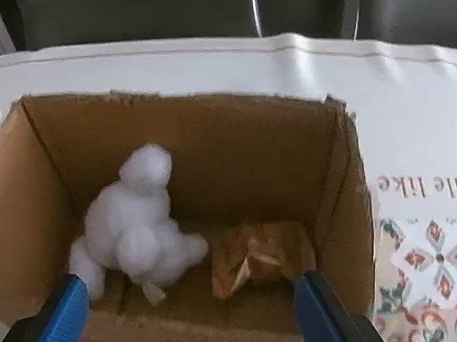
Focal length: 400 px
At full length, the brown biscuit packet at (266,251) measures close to 84 mm.
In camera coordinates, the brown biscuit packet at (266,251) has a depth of 288 mm.
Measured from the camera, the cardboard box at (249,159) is 276 mm away.
